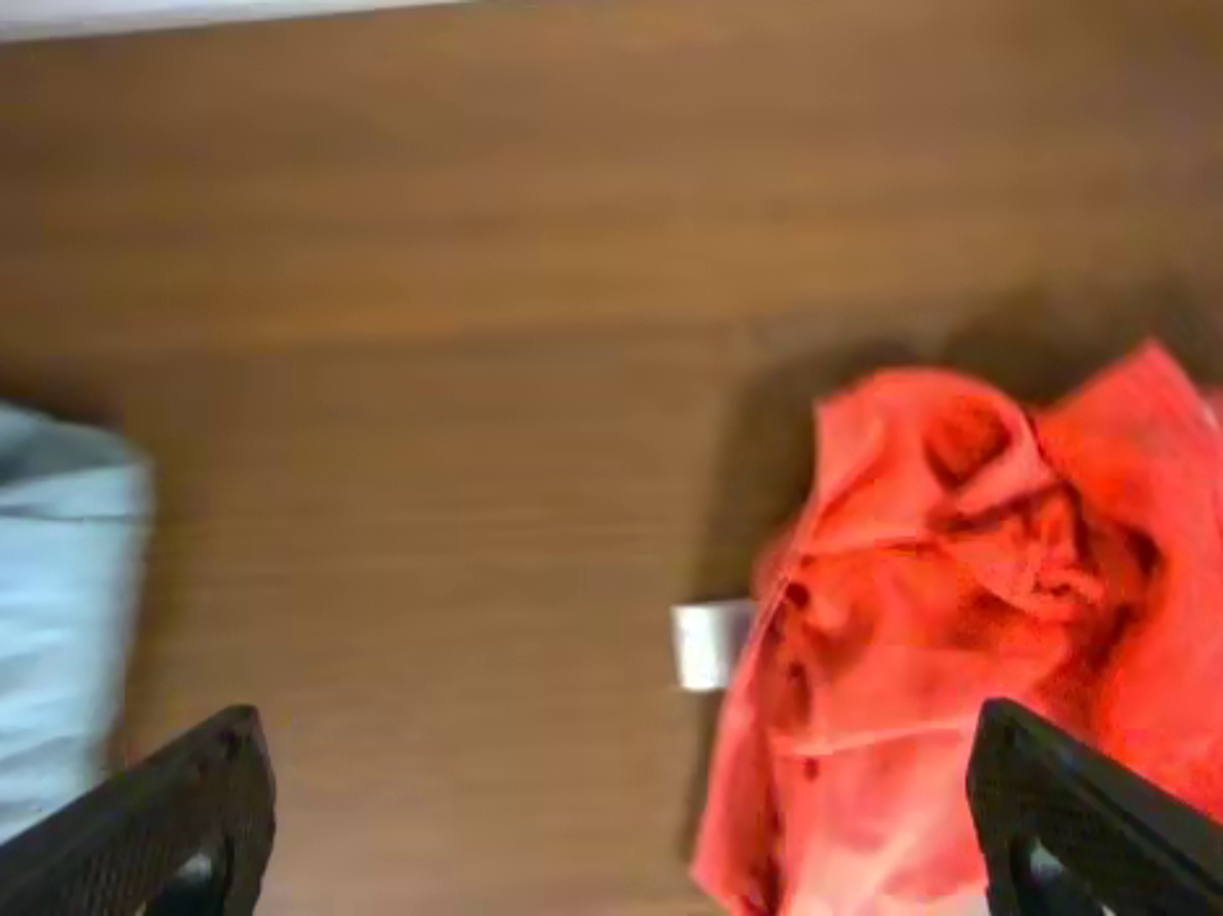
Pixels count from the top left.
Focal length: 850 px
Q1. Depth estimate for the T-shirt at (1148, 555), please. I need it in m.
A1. Its depth is about 0.316 m.

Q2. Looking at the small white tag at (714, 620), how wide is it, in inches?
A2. Something like 1.1 in.

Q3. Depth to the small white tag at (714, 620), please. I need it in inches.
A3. 13.8 in or so.

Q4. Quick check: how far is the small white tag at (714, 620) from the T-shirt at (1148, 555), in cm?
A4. About 16.7 cm apart.

